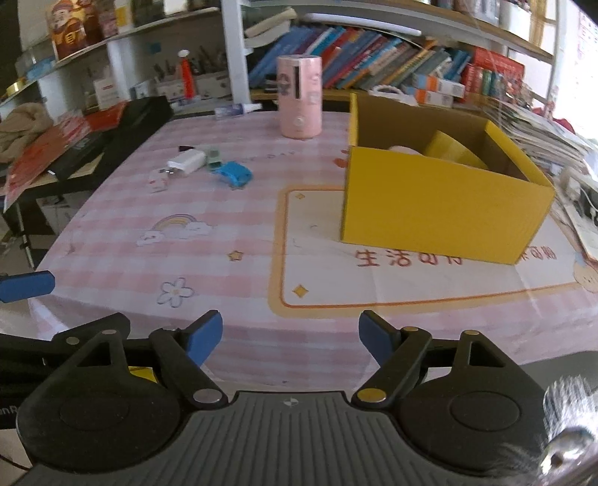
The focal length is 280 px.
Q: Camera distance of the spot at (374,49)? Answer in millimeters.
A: 582 millimeters
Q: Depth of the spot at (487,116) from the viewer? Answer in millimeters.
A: 575 millimeters
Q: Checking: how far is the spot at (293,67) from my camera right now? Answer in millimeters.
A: 415 millimeters
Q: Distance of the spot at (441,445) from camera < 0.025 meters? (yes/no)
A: no
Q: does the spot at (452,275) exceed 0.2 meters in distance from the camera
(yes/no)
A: yes
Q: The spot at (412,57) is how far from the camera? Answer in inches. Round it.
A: 23 inches
